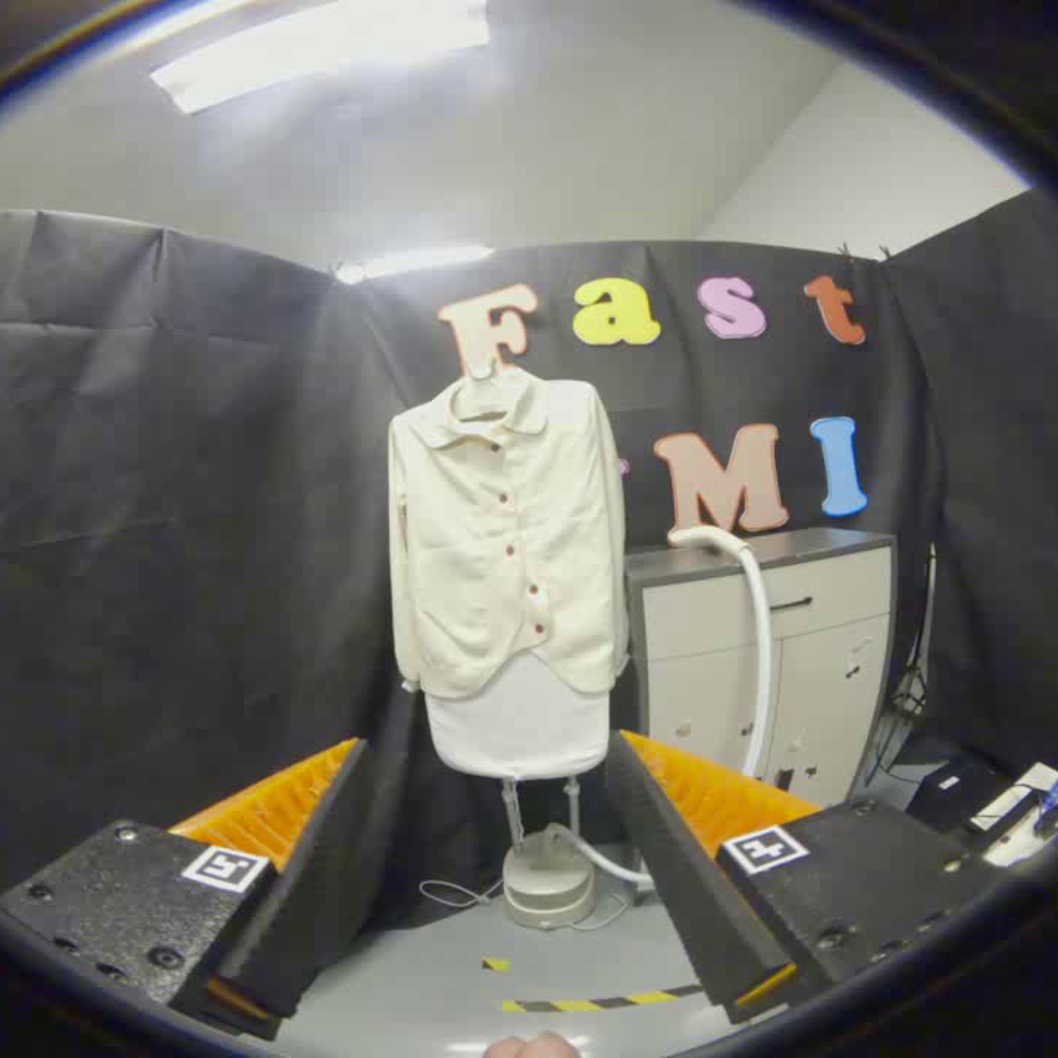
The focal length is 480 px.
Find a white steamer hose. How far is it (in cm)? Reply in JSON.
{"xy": [764, 639], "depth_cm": 67.7}
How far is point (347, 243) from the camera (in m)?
1.141
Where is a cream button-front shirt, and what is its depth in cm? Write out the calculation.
Location: (506, 537)
Endpoints: (389, 535), (623, 528)
Span in pixels = sqrt((623 - 389)^2 + (535 - 528)^2) = 234 px
Real span: about 41.2 cm
Distance from the camera = focal length * real span / span in pixels = 480 * 41.2 / 234 = 84.5 cm
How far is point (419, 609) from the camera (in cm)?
83.6
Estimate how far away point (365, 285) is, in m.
1.130
